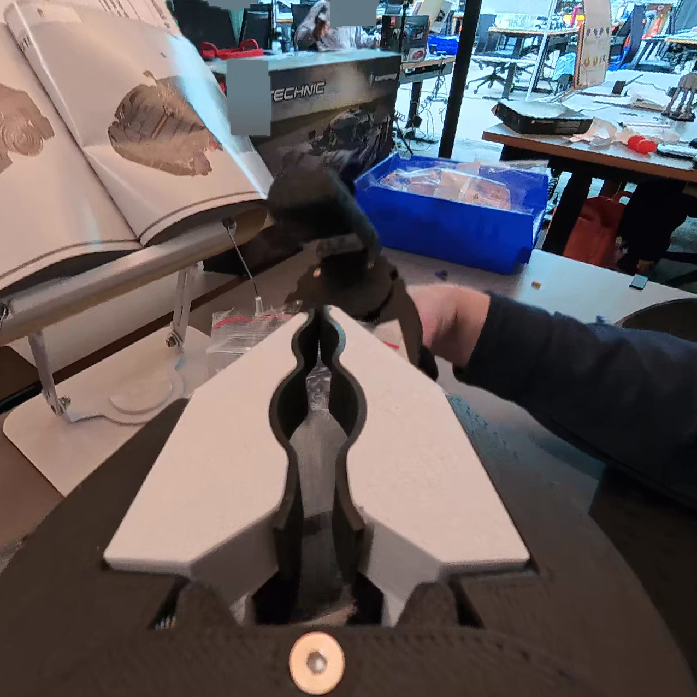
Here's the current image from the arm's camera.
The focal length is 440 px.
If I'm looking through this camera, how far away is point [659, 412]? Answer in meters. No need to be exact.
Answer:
About 0.34 m from the camera.
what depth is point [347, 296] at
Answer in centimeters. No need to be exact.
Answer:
Roughly 31 cm from the viewpoint.
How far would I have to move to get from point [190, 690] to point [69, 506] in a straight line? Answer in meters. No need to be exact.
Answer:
I'd say 0.04 m.
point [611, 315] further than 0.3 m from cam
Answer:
yes
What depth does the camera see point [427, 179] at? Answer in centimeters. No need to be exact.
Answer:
It's about 70 cm away.
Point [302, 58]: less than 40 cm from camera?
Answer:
no
